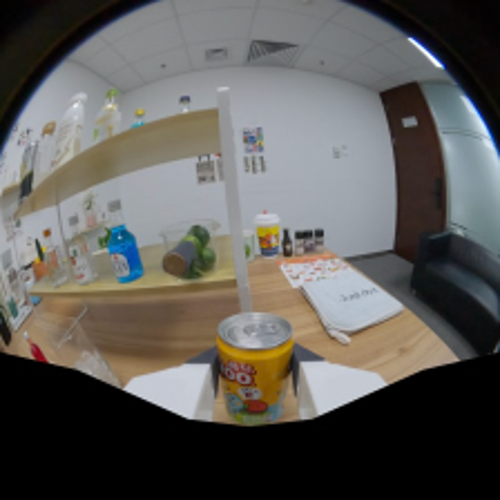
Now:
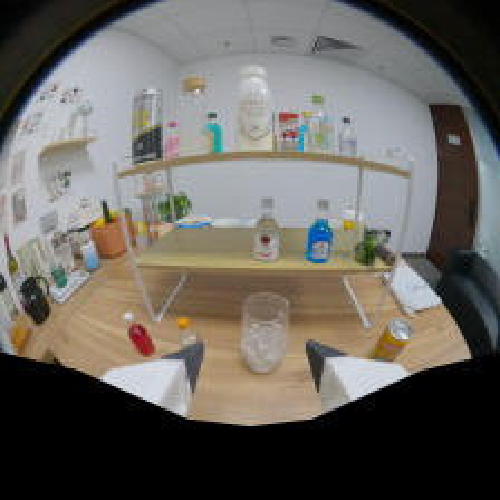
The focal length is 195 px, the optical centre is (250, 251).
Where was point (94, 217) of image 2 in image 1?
[34, 255]
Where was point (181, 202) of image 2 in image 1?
hidden
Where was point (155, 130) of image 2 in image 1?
[27, 176]
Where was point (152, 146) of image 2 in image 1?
[25, 189]
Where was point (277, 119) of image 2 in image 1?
hidden
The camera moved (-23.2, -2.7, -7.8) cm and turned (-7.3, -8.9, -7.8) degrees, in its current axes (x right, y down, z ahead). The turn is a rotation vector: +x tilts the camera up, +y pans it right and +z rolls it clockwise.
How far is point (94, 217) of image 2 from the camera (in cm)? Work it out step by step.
In image 1: (34, 255)
Lens distortion: too large to triangulate
Depth ≈ 69.2 cm
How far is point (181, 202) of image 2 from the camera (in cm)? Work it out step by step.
In image 1: hidden, so can't triangulate
Depth ≈ 142.9 cm
